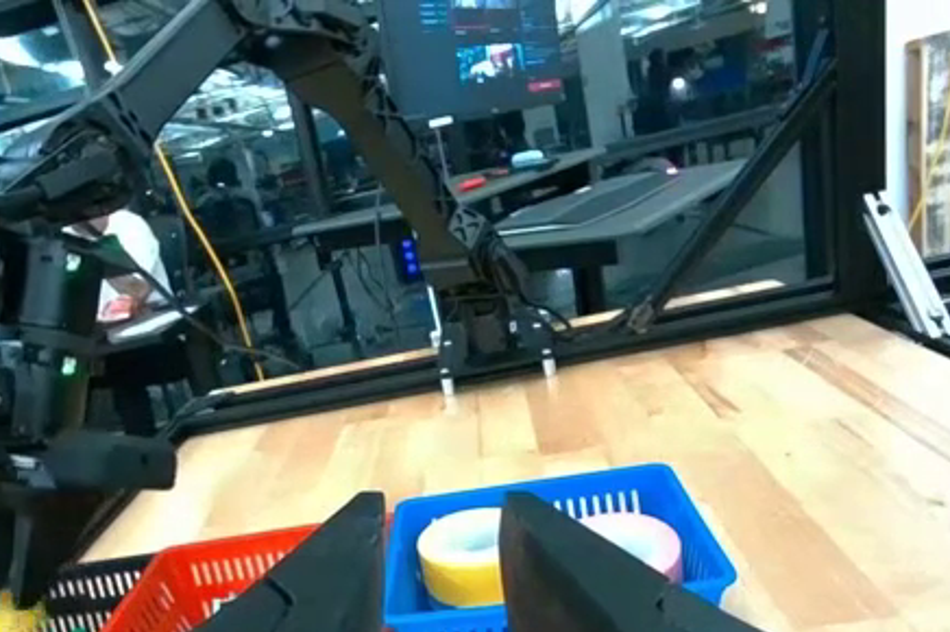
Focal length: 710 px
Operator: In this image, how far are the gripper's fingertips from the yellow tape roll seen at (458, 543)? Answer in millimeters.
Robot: 268 mm
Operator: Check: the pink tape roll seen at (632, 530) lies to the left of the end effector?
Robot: Nope
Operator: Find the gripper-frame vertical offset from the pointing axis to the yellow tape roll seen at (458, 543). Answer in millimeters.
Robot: Down: 142 mm
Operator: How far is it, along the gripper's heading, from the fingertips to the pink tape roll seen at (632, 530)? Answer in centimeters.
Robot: 20.4 cm
